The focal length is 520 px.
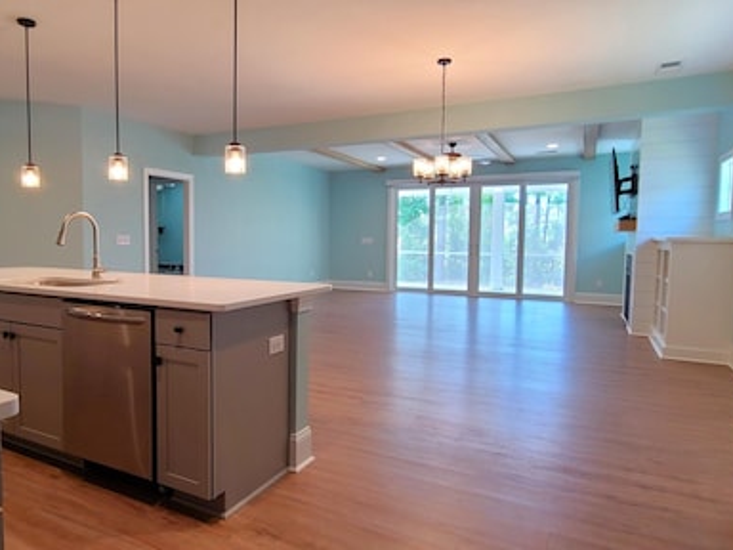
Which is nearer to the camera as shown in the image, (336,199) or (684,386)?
(684,386)

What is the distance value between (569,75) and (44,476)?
15.4 ft

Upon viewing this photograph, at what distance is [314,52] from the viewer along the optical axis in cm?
386

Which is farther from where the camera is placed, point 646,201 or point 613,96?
point 646,201

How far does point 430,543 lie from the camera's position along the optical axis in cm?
198

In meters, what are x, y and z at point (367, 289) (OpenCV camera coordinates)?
(-0.04, 0.29, 10.63)

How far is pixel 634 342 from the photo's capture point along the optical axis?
5906 millimetres

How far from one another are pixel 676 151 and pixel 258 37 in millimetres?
4705

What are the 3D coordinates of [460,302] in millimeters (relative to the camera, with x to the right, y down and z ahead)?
(1509, 460, 8916)

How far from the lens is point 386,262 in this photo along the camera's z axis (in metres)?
10.5

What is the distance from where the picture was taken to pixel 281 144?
633cm

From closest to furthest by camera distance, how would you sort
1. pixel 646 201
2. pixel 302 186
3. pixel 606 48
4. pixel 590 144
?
pixel 606 48
pixel 646 201
pixel 590 144
pixel 302 186

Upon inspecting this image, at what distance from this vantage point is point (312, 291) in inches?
96.7

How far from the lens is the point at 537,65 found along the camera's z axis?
4.31 metres

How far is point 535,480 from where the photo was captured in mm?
2533

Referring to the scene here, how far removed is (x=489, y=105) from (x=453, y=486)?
3.97 metres

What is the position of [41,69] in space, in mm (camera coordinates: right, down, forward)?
(-2724, -1717, 4051)

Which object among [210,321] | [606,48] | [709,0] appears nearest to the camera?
[210,321]

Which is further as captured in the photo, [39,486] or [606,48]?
[606,48]

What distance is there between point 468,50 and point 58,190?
4240mm

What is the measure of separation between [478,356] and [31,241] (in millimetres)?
4669

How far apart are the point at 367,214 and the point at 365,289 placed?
4.97ft

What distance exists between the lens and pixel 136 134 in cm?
592
